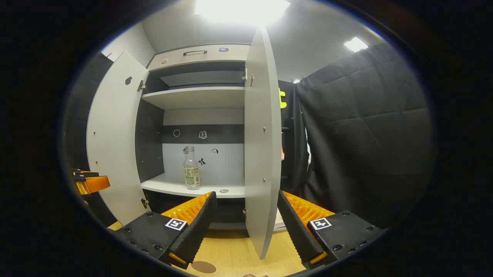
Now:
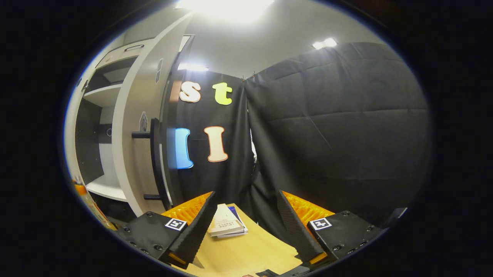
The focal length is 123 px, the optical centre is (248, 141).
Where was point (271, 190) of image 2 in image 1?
[324, 186]
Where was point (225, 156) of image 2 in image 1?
[284, 155]
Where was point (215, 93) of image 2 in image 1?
[271, 97]
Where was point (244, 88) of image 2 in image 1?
[295, 91]
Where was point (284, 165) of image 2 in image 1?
[338, 163]
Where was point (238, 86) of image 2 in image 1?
[289, 90]
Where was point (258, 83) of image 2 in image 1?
[309, 87]
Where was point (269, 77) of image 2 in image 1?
[319, 81]
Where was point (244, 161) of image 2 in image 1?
[300, 160]
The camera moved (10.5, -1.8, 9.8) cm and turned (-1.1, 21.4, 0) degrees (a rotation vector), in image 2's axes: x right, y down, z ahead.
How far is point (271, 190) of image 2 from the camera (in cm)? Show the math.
Match in image 1: (324, 186)
Lens distortion: too large to triangulate
Depth ~ 84.9 cm
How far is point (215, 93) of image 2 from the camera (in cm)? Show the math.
Match in image 1: (271, 97)
Lens distortion: too large to triangulate
Depth ~ 98.1 cm
